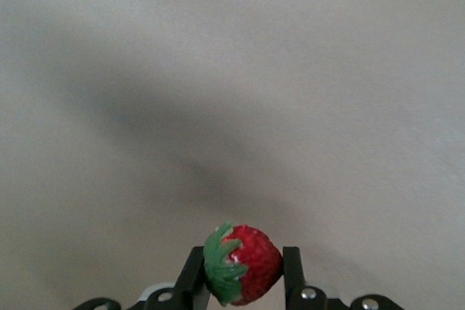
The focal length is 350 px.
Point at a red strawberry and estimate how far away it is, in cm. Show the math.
Position in the image: (243, 262)
Edges: (213, 231), (262, 294)
Apparent span = √((262 − 213)² + (294 − 231)²) = 80 px
True span ≈ 3.2 cm
Depth = focal length × true span / apparent span = 350 × 3.2 / 80 = 14.0 cm
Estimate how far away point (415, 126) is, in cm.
22.1
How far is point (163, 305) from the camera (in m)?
0.112
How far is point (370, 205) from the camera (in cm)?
22.6
